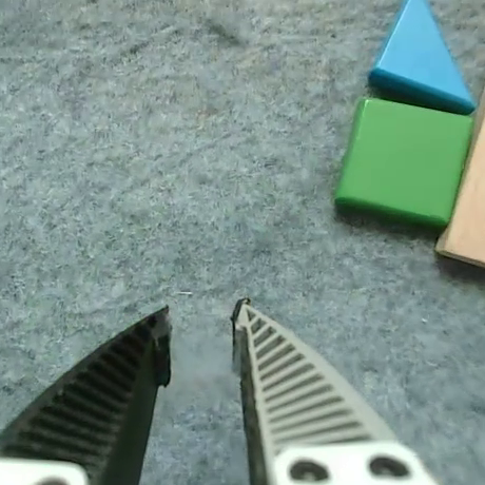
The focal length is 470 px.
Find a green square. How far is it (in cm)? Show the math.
Pixel: (408, 150)
Edge pixels: (348, 150), (461, 174)
Span in pixels = sqrt((461 - 348)^2 + (174 - 150)^2) = 116 px
Real span: about 3.5 cm
Depth = focal length * real span / span in pixels = 470 * 3.5 / 116 = 14.2 cm
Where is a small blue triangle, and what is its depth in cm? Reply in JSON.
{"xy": [415, 68], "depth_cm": 15.3}
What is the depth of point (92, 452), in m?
0.084
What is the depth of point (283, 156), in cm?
16.6
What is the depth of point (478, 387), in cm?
15.1
